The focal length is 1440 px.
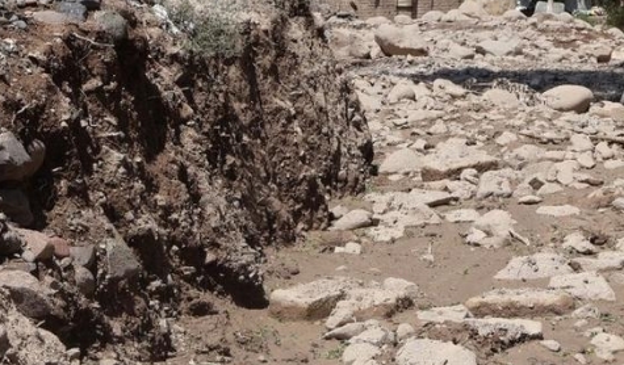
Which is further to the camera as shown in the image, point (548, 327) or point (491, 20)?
point (491, 20)

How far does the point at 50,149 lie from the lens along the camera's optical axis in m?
5.89

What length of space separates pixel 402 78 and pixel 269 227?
5.48 meters

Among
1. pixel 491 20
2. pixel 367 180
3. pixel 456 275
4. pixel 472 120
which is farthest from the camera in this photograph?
pixel 491 20

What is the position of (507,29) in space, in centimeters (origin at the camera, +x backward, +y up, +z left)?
(-1747, 186, -237)

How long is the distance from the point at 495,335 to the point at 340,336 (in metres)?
0.69

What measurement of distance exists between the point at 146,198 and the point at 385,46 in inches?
371

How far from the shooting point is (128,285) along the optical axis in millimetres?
5843

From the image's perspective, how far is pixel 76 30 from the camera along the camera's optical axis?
6426 mm

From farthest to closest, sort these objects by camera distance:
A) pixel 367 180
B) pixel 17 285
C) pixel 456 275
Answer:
pixel 367 180 → pixel 456 275 → pixel 17 285

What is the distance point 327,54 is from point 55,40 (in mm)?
3342

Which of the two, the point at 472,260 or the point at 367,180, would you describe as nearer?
the point at 472,260

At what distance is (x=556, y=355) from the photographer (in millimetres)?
6378

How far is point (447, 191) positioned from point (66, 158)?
4.15 m

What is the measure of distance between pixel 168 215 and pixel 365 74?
7.28 metres

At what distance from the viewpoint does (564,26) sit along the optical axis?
58.0 feet

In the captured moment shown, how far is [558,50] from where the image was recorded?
15.9 meters

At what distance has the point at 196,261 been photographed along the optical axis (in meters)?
6.65

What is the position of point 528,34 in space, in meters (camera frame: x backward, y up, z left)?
(-16.97, 1.74, -2.55)

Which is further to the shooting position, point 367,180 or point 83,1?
point 367,180

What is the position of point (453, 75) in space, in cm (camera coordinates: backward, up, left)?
(-1370, 102, -135)

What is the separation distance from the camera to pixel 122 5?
22.7ft

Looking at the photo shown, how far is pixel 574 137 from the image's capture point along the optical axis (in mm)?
11101
